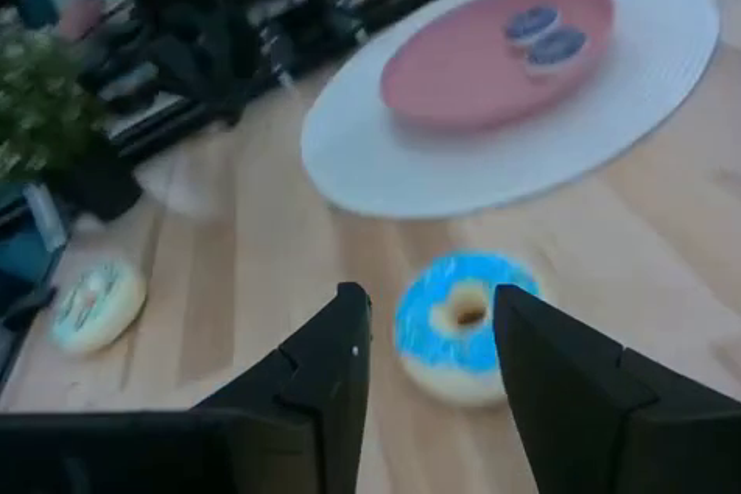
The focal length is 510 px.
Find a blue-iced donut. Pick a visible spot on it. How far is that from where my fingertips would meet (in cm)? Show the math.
Where the fingertips would meet: pixel (433, 306), depth ≈ 10.9 cm
Blue-iced donut: pixel (442, 337), depth ≈ 24.2 cm
Ahead = object depth - fingertip depth = 24.2 - 10.9 = 13.3 cm
Right of the fingertips ≈ 1.7 cm
Down from the fingertips ≈ 3.8 cm
Total distance = √(ahead² + right² + down²) = √(13.3² + 1.7² + 3.8²) = 13.9 cm
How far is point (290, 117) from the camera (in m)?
0.554
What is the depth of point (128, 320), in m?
0.404
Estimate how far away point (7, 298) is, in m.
0.540
